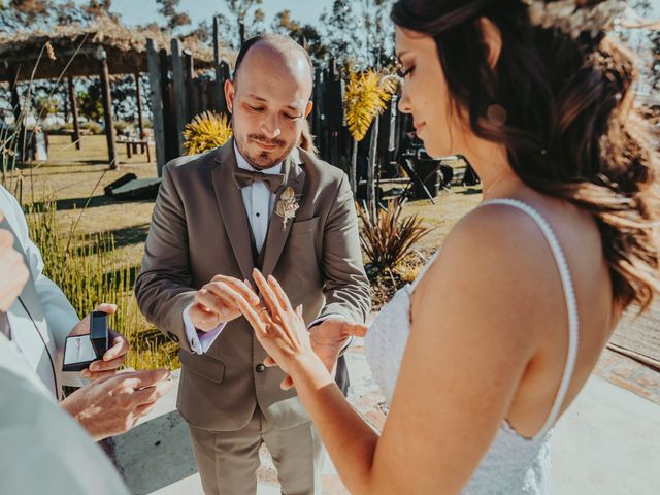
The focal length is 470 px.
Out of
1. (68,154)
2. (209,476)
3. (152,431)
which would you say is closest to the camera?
(209,476)

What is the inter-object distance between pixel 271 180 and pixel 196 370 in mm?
889

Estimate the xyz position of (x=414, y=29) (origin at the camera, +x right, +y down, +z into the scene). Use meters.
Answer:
(0.18, -0.47, 1.01)

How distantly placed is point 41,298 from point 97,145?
21.6 meters

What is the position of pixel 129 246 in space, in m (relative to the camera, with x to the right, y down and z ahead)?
(-2.92, -0.01, 6.80)

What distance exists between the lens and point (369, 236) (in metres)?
5.74

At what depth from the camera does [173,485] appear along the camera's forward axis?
103 inches

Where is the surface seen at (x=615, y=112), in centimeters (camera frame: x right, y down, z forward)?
(60, -28, 98)

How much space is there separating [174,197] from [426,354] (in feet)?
4.73

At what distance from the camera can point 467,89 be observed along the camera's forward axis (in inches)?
38.6

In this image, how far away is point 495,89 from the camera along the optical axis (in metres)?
0.96

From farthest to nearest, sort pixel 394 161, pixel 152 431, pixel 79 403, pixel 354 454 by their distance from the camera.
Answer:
pixel 394 161, pixel 152 431, pixel 79 403, pixel 354 454

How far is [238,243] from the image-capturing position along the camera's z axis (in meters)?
1.93

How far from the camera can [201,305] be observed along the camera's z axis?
5.57 feet

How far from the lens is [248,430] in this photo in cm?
208

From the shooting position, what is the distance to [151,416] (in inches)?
123

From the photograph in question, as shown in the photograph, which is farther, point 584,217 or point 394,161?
point 394,161

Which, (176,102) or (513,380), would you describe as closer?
(513,380)

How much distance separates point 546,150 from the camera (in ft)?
3.16

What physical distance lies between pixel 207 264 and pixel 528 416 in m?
1.38

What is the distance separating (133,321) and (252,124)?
2.98 meters

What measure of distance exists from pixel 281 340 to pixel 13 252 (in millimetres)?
814

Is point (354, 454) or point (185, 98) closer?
point (354, 454)
